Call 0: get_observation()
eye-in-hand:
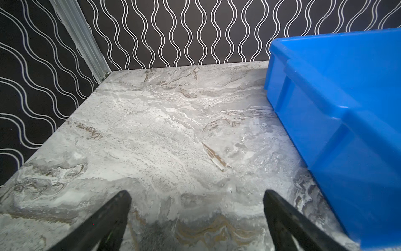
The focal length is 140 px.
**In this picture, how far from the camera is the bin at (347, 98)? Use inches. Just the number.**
4.5

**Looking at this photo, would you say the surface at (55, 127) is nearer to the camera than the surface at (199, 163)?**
No.

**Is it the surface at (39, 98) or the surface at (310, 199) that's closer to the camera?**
surface at (310, 199)

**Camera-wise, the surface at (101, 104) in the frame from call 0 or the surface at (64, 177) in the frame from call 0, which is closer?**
surface at (64, 177) in the frame from call 0

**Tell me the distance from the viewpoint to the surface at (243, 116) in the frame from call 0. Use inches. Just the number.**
9.8

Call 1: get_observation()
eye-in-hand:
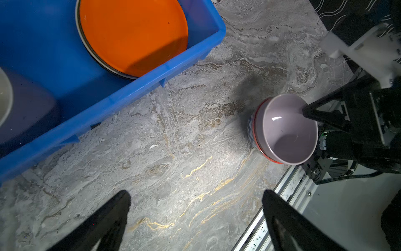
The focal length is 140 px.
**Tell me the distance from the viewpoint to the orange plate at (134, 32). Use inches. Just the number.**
9.0

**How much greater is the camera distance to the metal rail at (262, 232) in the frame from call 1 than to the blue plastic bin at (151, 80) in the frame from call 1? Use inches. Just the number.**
5.0

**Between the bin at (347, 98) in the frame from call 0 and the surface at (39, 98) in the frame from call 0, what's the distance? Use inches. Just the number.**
19.5

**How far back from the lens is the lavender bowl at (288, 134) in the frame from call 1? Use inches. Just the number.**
11.3

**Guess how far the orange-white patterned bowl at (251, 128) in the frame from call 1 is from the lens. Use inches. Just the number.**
10.2

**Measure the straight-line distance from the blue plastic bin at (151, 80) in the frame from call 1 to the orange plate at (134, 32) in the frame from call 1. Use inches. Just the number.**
4.7

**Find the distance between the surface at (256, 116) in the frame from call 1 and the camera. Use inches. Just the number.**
9.9

